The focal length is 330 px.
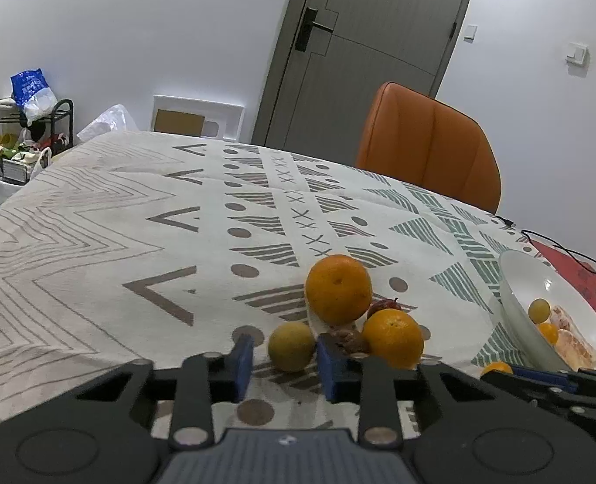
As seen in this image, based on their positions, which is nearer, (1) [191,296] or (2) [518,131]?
(1) [191,296]

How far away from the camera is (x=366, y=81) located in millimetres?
1513

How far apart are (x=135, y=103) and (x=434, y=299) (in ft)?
5.47

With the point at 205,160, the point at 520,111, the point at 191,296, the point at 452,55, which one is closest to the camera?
the point at 191,296

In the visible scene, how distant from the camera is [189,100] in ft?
4.68

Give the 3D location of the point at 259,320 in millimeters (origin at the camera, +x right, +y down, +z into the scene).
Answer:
(-23, 46, 188)

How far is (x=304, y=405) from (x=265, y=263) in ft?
0.34

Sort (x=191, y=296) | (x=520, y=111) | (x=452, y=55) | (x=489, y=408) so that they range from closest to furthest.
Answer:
1. (x=489, y=408)
2. (x=191, y=296)
3. (x=520, y=111)
4. (x=452, y=55)

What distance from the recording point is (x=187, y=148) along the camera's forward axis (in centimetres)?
38.5

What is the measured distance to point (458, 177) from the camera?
2.629 ft

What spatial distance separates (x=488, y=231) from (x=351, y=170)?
23.6 cm

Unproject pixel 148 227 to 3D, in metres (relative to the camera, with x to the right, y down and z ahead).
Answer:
(-0.114, -0.013, 0.230)

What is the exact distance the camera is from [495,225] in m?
0.50

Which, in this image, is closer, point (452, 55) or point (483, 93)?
point (483, 93)

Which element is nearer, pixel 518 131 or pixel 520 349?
pixel 520 349

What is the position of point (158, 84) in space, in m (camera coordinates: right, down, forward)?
(-0.682, -0.799, 1.379)

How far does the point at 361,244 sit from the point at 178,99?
4.840 ft

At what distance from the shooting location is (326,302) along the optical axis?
0.19m

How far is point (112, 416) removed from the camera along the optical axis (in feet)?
0.18

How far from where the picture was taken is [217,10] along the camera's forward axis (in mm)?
1221

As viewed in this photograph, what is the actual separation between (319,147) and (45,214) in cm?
159.2

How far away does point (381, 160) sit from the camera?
2.184 feet

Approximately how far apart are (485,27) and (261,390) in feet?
5.97
